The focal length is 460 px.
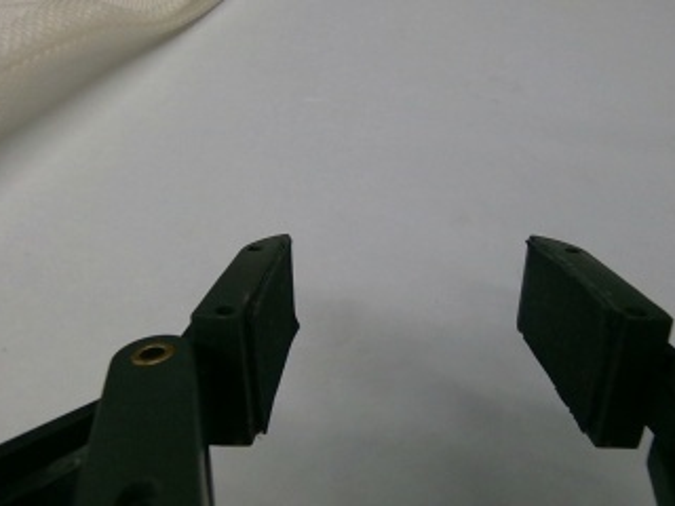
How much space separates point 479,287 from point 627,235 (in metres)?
0.056

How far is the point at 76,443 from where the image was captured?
6.7 cm

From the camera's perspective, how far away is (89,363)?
149 mm

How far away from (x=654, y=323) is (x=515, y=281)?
80 millimetres

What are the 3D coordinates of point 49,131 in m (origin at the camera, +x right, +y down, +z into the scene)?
(-0.142, -0.060, 0.237)

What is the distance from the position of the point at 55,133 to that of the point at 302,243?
15.4 centimetres

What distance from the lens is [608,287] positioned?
0.074 m

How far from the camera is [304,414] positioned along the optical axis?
0.417 feet

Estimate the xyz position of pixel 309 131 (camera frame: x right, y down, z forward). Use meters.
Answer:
(-0.012, -0.055, 0.211)

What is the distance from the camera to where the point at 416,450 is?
117 millimetres

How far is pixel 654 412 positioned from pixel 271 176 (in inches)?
6.23

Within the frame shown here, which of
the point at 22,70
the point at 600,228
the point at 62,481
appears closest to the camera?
the point at 62,481

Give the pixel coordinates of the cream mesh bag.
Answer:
(17, 64)

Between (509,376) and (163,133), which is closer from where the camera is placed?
(509,376)

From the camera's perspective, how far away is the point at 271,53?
263 millimetres

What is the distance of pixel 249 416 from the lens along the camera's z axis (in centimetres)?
7.3

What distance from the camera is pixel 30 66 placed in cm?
26.2

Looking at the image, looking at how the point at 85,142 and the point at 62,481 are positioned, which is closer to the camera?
the point at 62,481

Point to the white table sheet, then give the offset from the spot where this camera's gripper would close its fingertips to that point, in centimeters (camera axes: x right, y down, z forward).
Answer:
(511, 127), offset (5.9, -6.1, 8.3)
